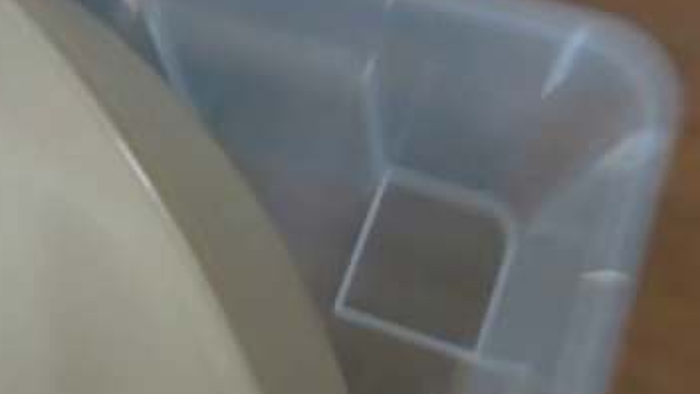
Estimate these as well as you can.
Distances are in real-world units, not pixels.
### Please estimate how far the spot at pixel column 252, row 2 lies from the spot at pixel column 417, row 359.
17.0 centimeters

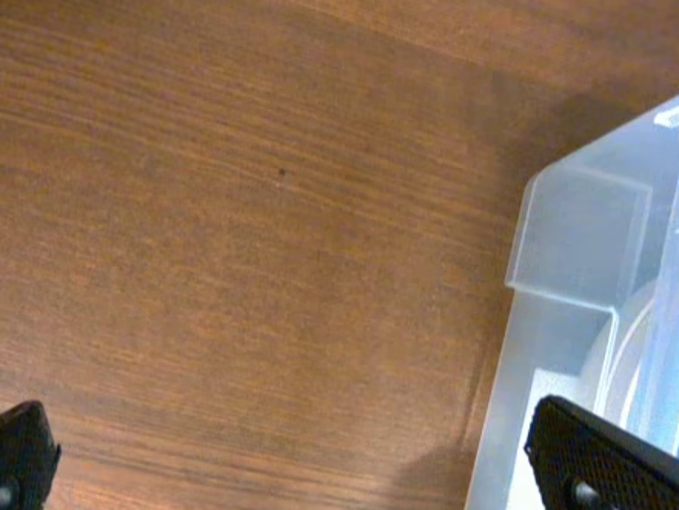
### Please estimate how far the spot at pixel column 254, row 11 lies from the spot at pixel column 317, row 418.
22.8 centimeters

